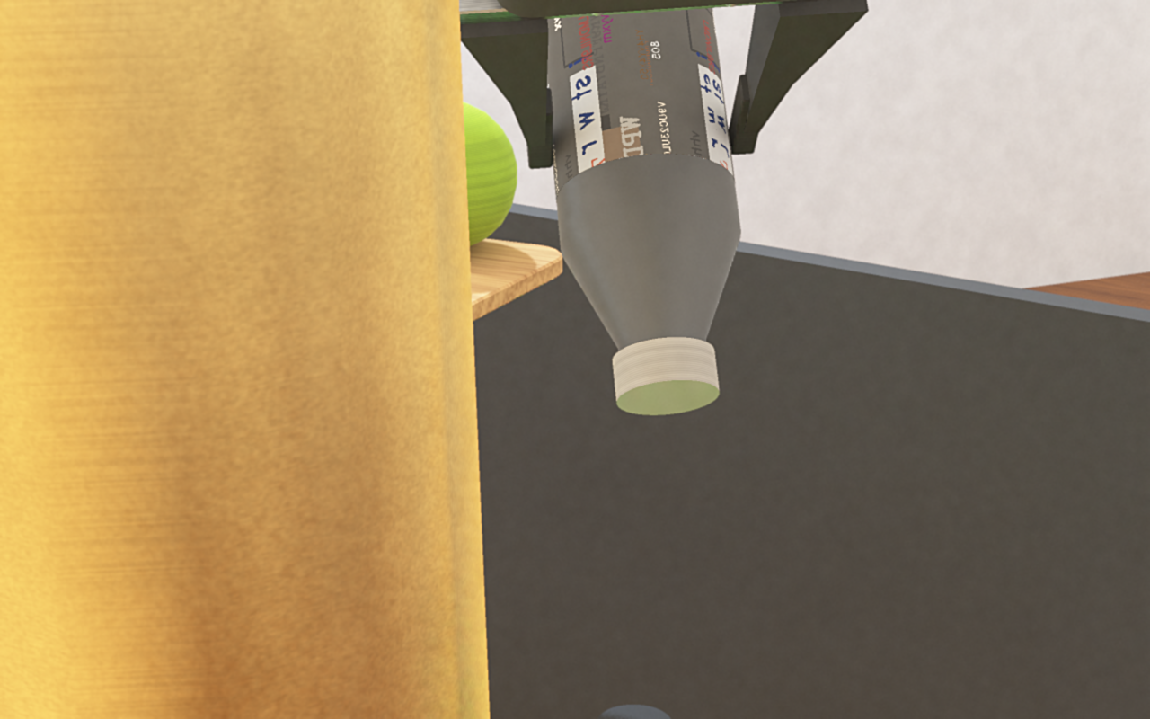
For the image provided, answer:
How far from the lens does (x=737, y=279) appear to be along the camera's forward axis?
1016 millimetres

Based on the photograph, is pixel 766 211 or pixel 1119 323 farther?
pixel 766 211

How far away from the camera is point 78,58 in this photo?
198 mm

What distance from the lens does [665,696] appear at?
1124mm

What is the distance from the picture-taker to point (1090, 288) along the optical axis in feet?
15.42

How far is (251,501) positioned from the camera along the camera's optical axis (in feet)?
0.73

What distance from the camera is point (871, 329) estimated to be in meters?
0.97

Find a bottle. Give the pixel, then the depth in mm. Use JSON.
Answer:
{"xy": [646, 193], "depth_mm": 526}

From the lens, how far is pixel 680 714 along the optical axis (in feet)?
3.67

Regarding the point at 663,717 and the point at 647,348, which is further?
the point at 663,717

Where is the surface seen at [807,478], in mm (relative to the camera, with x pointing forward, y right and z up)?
(1021, 129, -66)

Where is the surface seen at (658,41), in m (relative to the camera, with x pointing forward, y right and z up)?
(0.544, 0.025, 0.094)

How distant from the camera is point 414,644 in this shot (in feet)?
0.81

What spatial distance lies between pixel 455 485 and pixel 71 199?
0.228 ft

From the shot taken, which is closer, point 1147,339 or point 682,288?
point 682,288

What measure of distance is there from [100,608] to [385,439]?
0.04 m
